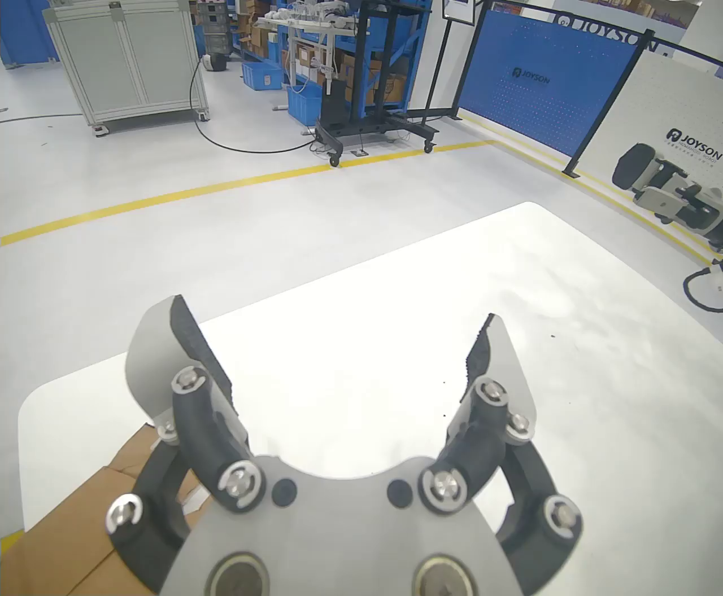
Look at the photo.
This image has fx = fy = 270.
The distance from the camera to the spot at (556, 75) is 218.8 centimetres.
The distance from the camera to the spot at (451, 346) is 36.5 centimetres.
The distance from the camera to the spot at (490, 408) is 7.7 centimetres.
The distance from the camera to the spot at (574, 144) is 227.2 centimetres.
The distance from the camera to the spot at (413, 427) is 29.1 centimetres.
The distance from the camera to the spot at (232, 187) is 166.4 centimetres.
